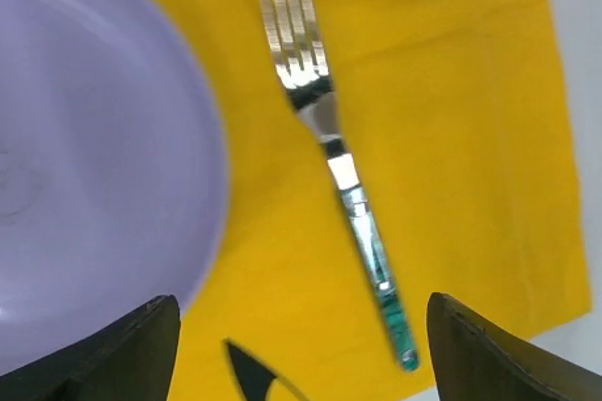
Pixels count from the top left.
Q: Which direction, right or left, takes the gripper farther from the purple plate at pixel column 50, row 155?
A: Right.
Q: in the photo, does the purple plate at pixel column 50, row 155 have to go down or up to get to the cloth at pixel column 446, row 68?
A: Up.
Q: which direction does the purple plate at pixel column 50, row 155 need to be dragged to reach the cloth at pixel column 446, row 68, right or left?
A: Right.
